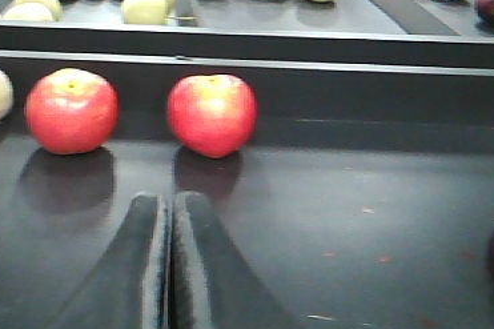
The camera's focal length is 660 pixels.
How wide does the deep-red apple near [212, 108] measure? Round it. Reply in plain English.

The breadth of the deep-red apple near [212, 108] is about 10 centimeters.

